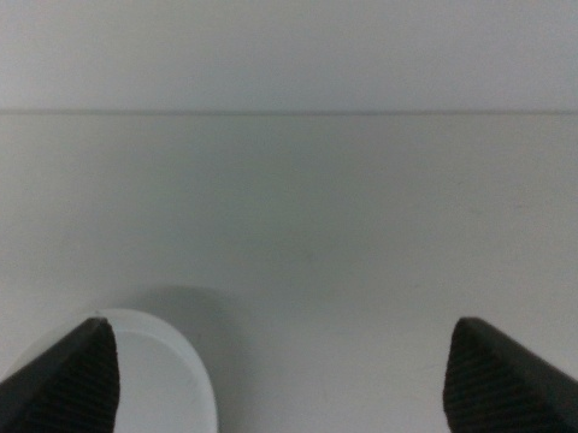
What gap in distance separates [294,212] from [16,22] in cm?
31.0

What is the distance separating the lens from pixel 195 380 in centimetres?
41.6

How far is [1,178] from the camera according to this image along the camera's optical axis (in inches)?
21.35

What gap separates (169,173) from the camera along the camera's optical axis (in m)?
0.516

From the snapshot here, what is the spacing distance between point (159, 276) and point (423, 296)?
0.715 feet

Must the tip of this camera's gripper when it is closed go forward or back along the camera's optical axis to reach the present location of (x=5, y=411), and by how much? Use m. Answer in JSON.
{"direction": "back", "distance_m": 0.042}

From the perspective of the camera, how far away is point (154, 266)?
0.470m

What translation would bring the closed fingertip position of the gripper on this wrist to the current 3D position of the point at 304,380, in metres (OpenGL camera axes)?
(0.012, -0.090, -0.284)

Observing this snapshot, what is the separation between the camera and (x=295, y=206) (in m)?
0.479

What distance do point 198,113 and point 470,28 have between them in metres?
0.269

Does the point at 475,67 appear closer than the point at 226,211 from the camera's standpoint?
Yes

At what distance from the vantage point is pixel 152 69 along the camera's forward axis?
1.699 ft

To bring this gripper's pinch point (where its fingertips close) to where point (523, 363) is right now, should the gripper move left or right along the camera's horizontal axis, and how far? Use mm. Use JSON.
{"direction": "right", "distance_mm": 42}

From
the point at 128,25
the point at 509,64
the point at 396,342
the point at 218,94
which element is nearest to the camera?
the point at 396,342

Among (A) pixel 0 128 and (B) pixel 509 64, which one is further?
(A) pixel 0 128

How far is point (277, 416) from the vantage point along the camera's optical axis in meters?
0.392

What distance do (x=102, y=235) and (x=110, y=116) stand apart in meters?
0.140

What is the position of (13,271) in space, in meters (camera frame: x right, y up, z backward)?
(-0.253, -0.050, -0.488)

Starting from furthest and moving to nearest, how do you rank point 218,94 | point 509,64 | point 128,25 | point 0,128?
point 0,128 → point 218,94 → point 128,25 → point 509,64

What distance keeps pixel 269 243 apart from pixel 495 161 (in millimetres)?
199

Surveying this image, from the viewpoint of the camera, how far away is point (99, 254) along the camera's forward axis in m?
0.483

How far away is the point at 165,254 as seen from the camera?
0.475m

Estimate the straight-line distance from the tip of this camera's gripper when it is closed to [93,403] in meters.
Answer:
0.040

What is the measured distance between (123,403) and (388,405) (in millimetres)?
198

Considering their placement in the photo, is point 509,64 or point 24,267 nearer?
point 509,64

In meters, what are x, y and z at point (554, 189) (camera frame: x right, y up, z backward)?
(0.206, 0.021, -0.442)

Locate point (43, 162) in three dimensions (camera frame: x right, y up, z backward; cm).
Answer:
(-25.0, 5.5, -54.3)
